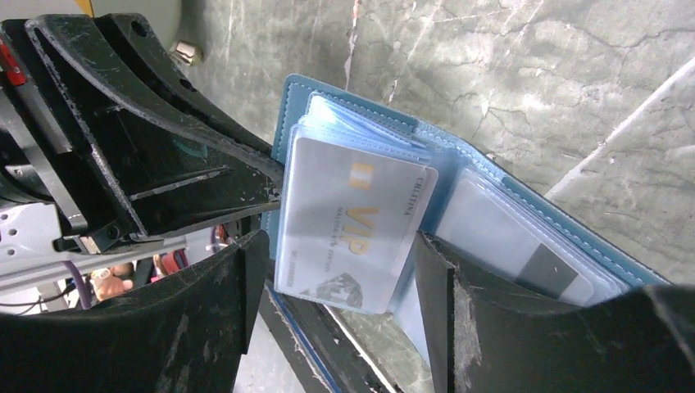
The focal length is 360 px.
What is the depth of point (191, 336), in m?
0.078
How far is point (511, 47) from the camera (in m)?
0.113
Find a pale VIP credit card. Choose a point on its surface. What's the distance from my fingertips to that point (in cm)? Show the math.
Where the fingertips would meet: pixel (340, 239), depth ≈ 14.9 cm
Pale VIP credit card: pixel (358, 192), depth ≈ 12.8 cm
Forward = object depth - fingertip depth = 12.8 - 14.9 = -2.1 cm
Right of the fingertips ≈ 0.7 cm
Down from the fingertips ≈ -1.9 cm
Straight-line distance = sqrt(forward^2 + right^2 + down^2) = sqrt((-2.1)^2 + 0.7^2 + (-1.9)^2) = 2.9 cm
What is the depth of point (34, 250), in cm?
31.5
